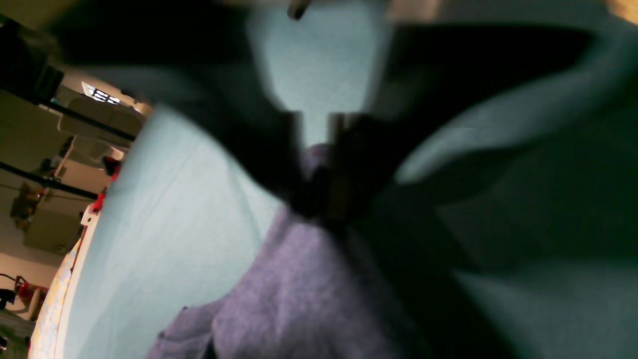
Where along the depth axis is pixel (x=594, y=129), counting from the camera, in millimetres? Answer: About 79 mm.
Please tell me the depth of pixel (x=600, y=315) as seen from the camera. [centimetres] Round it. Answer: About 6 cm.
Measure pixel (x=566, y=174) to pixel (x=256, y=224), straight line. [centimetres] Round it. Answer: About 16 cm.
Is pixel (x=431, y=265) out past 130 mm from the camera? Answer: No.
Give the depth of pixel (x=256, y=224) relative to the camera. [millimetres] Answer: About 182 mm.
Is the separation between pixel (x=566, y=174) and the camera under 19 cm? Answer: Yes.
